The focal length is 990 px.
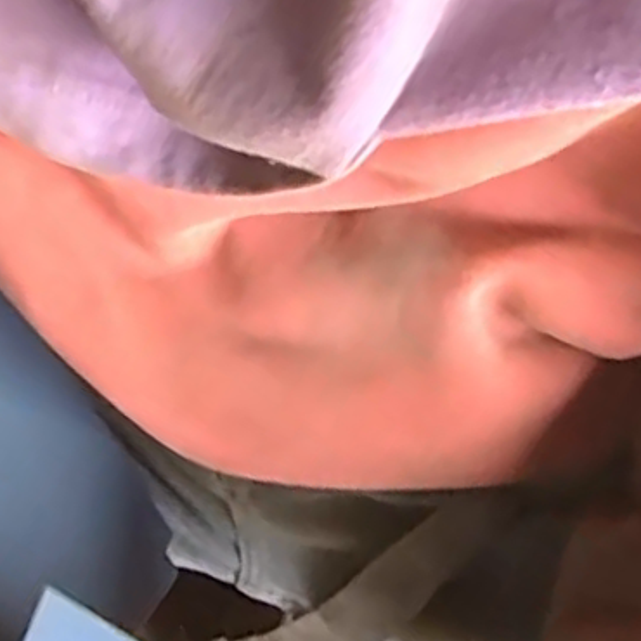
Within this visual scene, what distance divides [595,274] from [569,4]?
0.433 feet

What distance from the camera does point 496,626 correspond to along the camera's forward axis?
34.4 centimetres

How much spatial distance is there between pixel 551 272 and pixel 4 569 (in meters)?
0.184

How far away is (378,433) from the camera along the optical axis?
0.295 m

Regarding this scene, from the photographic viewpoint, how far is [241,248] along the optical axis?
296 mm

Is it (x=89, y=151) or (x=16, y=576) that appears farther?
(x=16, y=576)

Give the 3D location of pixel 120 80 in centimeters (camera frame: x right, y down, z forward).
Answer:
(-5.2, -6.3, 25.1)

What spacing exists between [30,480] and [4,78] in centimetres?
14.0

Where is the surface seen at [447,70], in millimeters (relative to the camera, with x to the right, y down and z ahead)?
(23, -47, 188)

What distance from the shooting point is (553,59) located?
175mm

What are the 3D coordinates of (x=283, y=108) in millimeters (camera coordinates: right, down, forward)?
(-7, -39, 181)

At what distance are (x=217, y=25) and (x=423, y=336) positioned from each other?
126 millimetres

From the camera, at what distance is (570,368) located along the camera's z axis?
0.312m

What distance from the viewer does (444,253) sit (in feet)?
0.924

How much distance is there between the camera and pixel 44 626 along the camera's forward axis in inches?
8.70

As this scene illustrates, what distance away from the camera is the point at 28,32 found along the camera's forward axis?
0.229 metres

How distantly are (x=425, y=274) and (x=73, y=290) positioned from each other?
0.326 ft

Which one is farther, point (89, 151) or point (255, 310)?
point (255, 310)

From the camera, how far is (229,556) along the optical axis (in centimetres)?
39.2

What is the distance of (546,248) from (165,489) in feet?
0.574
